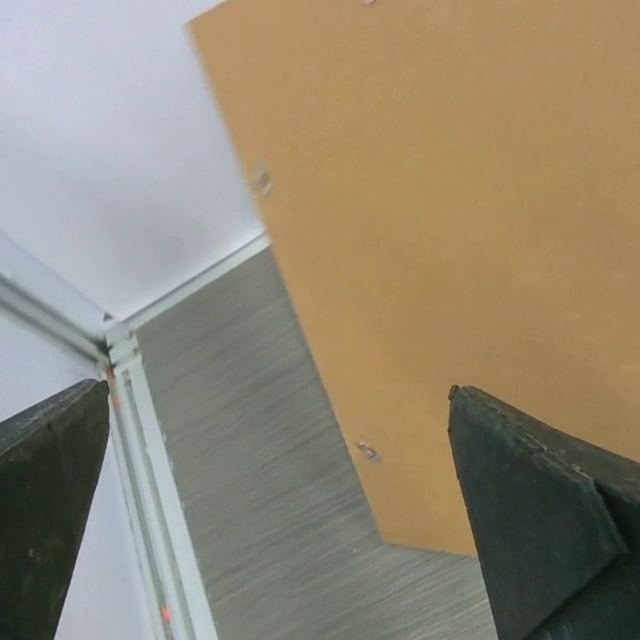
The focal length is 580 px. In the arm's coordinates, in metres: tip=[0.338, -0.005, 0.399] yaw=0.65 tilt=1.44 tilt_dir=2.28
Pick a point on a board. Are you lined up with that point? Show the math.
Board: at (590, 240)
Going straight down, the gripper lands at: (481, 581)
Offset right in the picture ≈ 0.105 m
Offset up in the picture ≈ 0.119 m
Picture right, in the arm's axes = (cos(yaw), sin(yaw)) = (cos(0.65), sin(0.65)) = (0.796, 0.605)
Picture up, in the arm's axes = (-sin(yaw), cos(yaw)) = (-0.605, 0.796)
Move = offset right × picture right + offset up × picture up = 0.105 × (0.796, 0.605) + 0.119 × (-0.605, 0.796) = (0.012, 0.158) m
Goal = tip + move = (0.338, -0.005) + (0.012, 0.158) = (0.350, 0.153) m
Distance to move = √(0.012² + 0.158²) = 0.158 m
Lined up (within 0.02 m)? 0.158 ≥ 0.02, so no
